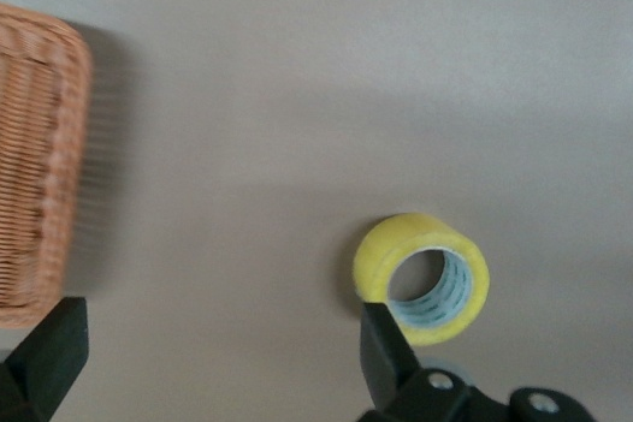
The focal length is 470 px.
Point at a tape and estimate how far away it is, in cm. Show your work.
Pixel: (431, 319)
Edge pixels: (373, 230), (472, 321)
Span in the image = sqrt((472 - 373)^2 + (321 - 230)^2) = 134 px
Physical span ≈ 12.1 cm
Depth = focal length * physical span / span in the image = 470 * 12.1 / 134 = 42.4 cm
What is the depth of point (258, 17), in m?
0.396
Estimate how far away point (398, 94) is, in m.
0.419
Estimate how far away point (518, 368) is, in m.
0.485
